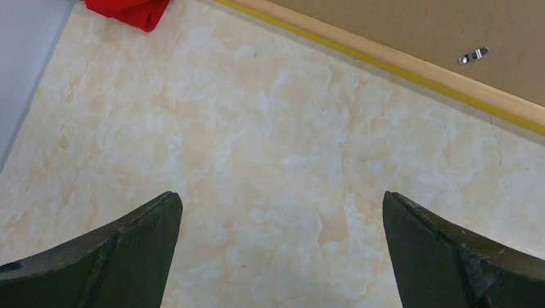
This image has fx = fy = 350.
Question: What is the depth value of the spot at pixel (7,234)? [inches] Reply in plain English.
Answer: Close to 19.3 inches.

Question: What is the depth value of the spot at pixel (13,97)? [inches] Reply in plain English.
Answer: Close to 20.2 inches.

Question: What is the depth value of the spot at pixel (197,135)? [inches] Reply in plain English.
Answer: Close to 15.8 inches.

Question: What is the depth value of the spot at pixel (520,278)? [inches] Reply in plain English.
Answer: Close to 2.5 inches.

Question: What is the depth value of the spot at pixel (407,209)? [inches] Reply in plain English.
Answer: Close to 4.8 inches.

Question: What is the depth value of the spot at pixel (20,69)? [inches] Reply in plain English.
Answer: Close to 20.1 inches.

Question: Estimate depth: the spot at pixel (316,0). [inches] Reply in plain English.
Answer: 14.4 inches or so.

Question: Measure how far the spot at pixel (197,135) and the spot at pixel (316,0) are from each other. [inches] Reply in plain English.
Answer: About 7.6 inches.

